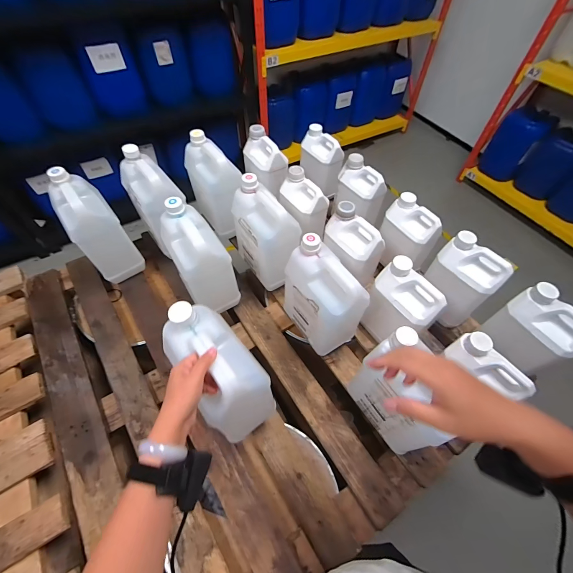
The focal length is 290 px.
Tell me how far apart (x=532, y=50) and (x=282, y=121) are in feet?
5.17

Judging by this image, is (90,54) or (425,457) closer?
(425,457)

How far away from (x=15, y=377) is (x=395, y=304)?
3.361 feet

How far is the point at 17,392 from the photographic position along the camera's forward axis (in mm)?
754

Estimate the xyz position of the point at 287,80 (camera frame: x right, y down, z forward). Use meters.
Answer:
(0.007, -1.537, 2.250)

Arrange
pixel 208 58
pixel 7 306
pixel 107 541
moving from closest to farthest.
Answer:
1. pixel 107 541
2. pixel 7 306
3. pixel 208 58

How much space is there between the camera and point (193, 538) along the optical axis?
1.895ft

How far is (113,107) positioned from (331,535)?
2157 mm

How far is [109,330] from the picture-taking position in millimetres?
839

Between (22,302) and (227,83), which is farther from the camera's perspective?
(227,83)

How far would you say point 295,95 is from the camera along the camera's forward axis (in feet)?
7.26

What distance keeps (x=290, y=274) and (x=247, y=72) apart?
1751mm

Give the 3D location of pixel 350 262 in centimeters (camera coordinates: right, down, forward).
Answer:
(17.8, -6.5, 80.5)

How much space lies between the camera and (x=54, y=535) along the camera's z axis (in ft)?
1.94

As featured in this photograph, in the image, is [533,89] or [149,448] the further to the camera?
[533,89]

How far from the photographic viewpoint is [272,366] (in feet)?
2.60

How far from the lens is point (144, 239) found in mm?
1058

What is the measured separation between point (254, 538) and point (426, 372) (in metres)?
0.57

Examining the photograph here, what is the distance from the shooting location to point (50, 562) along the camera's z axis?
613 millimetres

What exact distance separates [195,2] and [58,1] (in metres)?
0.60

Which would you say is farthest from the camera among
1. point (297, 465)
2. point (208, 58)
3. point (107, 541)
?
point (208, 58)

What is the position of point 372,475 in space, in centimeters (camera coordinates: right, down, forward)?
(19.6, 43.2, 64.6)

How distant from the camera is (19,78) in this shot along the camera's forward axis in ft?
4.69
